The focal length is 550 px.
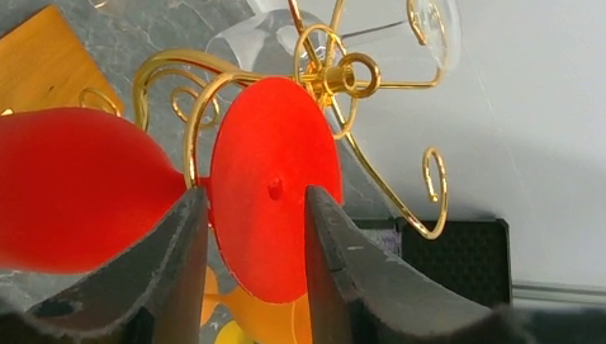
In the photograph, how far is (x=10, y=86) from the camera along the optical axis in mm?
428

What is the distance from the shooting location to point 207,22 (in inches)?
25.77

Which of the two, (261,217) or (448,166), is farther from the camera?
(448,166)

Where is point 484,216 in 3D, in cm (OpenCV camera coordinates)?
(32.4, 7.7, 101.5)

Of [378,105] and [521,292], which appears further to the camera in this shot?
[521,292]

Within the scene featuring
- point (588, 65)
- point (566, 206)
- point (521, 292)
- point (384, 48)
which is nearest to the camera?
point (588, 65)

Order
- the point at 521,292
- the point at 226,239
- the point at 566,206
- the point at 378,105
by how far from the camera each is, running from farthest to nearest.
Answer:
the point at 521,292
the point at 566,206
the point at 378,105
the point at 226,239

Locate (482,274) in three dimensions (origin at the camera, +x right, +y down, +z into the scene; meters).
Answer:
(0.302, 0.172, 0.968)

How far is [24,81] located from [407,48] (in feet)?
1.637

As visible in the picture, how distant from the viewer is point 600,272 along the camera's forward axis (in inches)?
40.96

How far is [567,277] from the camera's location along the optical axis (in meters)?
1.090

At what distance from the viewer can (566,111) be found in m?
0.762

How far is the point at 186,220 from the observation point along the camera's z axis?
0.363 feet

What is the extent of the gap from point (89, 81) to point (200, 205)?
0.417 meters

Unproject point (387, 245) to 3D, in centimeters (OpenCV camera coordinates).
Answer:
(12.8, 11.1, 86.8)

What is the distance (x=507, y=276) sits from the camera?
973 millimetres

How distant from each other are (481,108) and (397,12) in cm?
20.2

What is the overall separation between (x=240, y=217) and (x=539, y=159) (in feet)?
2.570

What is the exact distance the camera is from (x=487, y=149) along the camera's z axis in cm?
87.3

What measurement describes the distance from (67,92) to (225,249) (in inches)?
14.74

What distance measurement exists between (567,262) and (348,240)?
1069 millimetres

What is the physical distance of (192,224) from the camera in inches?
4.31

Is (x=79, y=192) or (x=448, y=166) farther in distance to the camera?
(x=448, y=166)
